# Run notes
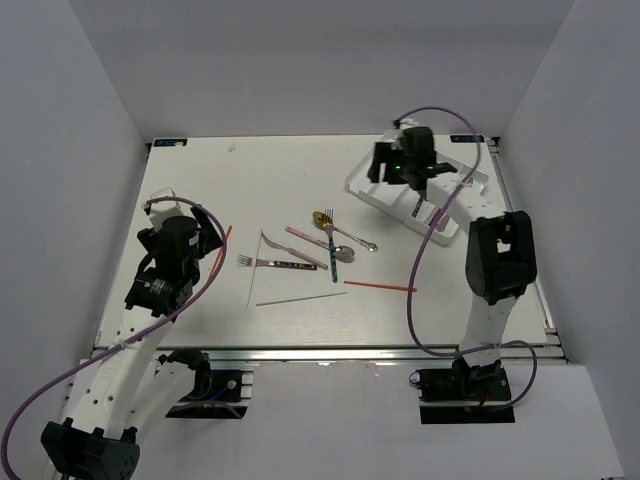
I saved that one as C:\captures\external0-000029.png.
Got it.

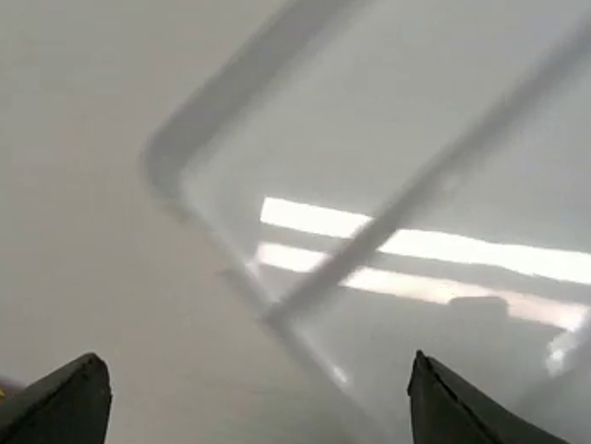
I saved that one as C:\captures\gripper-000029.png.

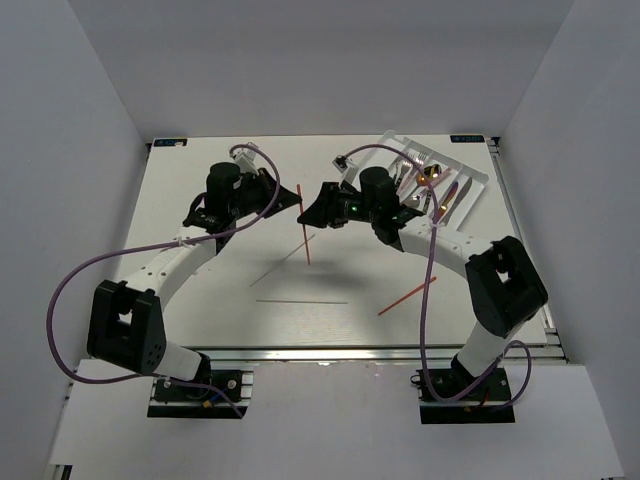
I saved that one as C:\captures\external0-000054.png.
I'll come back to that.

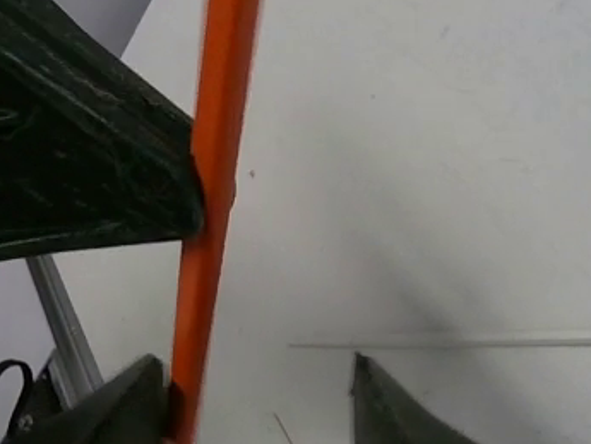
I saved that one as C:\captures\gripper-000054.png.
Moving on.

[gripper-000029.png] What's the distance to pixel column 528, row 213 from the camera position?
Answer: Seen from the camera, pixel column 528, row 213 lies at a depth of 25.2 centimeters.
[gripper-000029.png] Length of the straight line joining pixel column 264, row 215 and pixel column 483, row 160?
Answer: Taking depth into account, pixel column 264, row 215 and pixel column 483, row 160 are 8.9 centimeters apart.
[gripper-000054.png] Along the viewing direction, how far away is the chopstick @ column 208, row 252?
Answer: The chopstick @ column 208, row 252 is at a depth of 12.0 centimeters.
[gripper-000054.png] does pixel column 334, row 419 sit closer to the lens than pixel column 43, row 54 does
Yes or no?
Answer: no
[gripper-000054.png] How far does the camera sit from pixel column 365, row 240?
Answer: The camera sees pixel column 365, row 240 at a depth of 36.9 centimeters.
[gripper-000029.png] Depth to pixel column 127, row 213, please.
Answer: Looking through the camera, pixel column 127, row 213 is about 29.7 centimeters away.
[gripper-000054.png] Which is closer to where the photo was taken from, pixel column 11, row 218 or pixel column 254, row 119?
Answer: Between pixel column 254, row 119 and pixel column 11, row 218, the nearer to the camera turns out to be pixel column 11, row 218.
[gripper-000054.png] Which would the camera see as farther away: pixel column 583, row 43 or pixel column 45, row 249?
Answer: Depth comparison of pixel column 583, row 43 and pixel column 45, row 249: the farther is pixel column 583, row 43.
